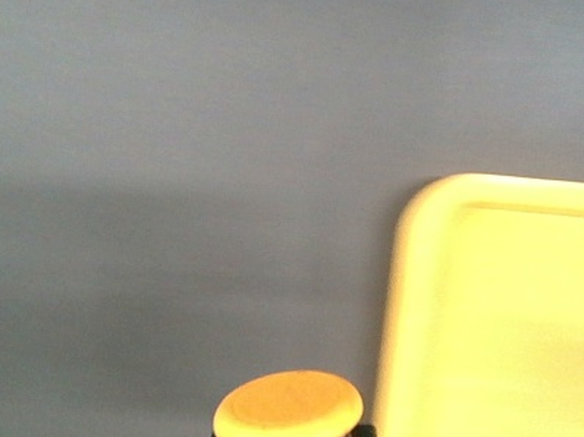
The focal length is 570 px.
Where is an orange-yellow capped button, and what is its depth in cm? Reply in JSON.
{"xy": [289, 414], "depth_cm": 14.2}
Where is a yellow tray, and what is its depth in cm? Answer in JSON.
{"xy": [552, 349], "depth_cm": 35.3}
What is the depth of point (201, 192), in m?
0.339
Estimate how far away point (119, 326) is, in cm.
36.8
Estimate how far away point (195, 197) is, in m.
0.340
